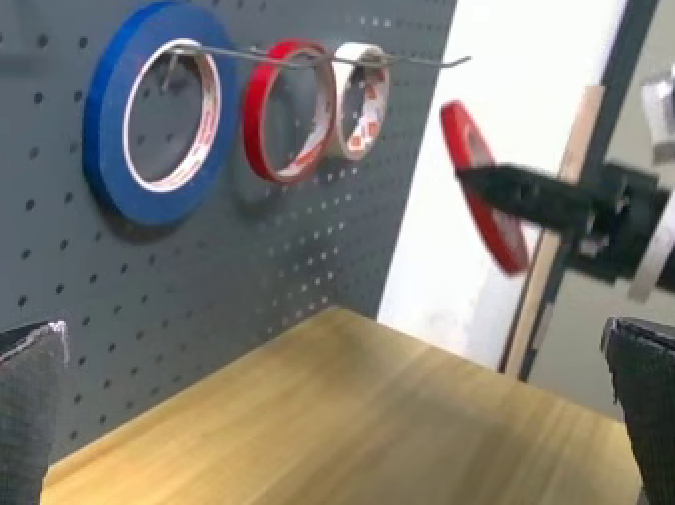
Depth-wise, pixel (502,414) exceeds pixel (208,336) by 8.7 centimeters.
The additional distance from the camera to pixel (500,494), beyond pixel (86,250), is 13.0 centimeters.
In camera coordinates, pixel (314,60) has a depth of 49.5 centimeters.
Between pixel (222,24) and pixel (376,50), the one that comes first in depth is pixel (222,24).
